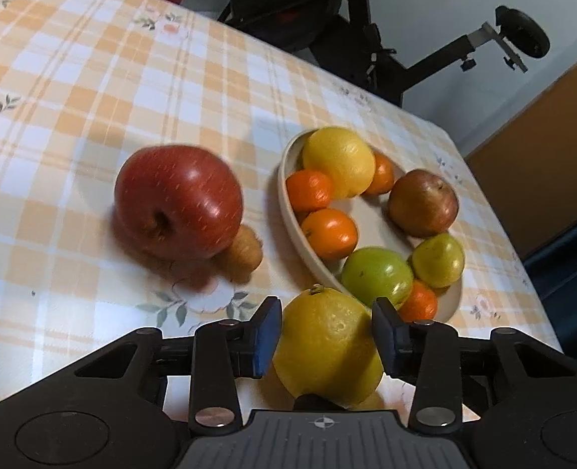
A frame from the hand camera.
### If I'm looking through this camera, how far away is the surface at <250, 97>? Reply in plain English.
33.6 cm.

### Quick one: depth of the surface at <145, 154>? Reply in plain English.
That's 16.7 cm.

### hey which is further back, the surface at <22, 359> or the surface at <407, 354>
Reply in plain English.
That's the surface at <22, 359>.

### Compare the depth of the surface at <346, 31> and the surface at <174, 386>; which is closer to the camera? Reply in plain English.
The surface at <174, 386> is closer.

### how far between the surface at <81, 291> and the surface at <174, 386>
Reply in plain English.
The distance is about 6.4 cm.

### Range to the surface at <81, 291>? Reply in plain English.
That's 16.2 cm.

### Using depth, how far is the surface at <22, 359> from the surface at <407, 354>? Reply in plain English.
approx 15.6 cm

